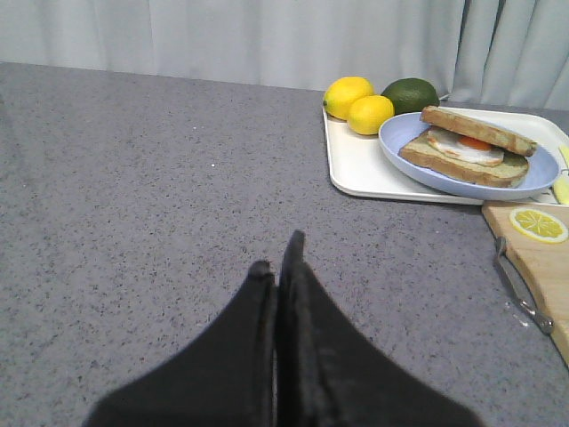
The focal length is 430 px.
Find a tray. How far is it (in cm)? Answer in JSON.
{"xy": [362, 173], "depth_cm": 56.8}
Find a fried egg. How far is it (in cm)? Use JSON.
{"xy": [465, 149], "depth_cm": 55.8}
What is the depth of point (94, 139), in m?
0.584
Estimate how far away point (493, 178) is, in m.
0.522
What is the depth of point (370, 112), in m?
0.622
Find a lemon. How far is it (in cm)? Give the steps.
Pixel: (350, 88)
Edges: (327, 112), (364, 77)
Apparent size = sqrt((364 - 327)^2 + (112 - 77)^2) = 51 px
Real size ≈ 7.8 cm
Depth = focal length * real size / apparent size = 430 * 7.8 / 51 = 65.8 cm
